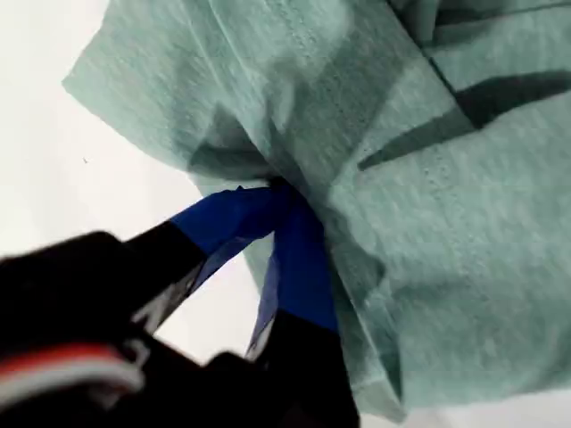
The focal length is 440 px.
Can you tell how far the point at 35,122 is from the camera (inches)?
8.0 in
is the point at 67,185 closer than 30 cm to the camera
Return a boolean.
True
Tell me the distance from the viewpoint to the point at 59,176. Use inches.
8.3 in
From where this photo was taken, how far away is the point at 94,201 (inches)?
8.3 in
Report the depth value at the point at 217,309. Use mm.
206 mm
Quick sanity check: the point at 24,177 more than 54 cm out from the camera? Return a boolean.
False
